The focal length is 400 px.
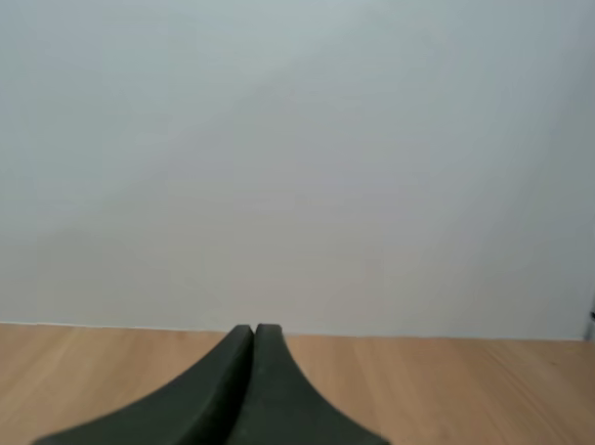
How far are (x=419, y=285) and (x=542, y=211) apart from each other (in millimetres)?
177

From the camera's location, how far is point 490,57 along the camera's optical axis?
1.414 ft

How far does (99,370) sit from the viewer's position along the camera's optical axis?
15.36 inches

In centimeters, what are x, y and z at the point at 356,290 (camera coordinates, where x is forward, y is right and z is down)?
(50.2, 7.5, 8.6)

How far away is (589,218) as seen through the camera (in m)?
0.49

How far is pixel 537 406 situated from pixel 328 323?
9.58 inches

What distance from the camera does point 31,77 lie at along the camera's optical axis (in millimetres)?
414

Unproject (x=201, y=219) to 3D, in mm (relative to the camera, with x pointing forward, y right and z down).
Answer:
(467, -113, -3)

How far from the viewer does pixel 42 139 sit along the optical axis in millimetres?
433

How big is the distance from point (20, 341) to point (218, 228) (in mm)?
244

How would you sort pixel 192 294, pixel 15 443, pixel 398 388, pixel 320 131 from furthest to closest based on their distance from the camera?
1. pixel 192 294
2. pixel 320 131
3. pixel 398 388
4. pixel 15 443

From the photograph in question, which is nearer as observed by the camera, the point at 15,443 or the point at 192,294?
the point at 15,443

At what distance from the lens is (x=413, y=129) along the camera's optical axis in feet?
1.47

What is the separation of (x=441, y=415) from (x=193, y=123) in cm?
39.0

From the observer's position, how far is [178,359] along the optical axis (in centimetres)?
41.7

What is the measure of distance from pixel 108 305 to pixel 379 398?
1.128 ft

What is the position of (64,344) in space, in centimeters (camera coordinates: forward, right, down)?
(42.6, -25.4, 13.3)

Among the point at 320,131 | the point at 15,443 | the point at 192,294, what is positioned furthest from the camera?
the point at 192,294

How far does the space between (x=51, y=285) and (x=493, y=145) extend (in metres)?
0.56

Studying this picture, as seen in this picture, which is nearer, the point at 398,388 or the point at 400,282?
the point at 398,388

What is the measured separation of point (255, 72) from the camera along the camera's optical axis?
421 mm

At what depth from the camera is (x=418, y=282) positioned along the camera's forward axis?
1.652 ft

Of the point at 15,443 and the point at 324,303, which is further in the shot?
the point at 324,303
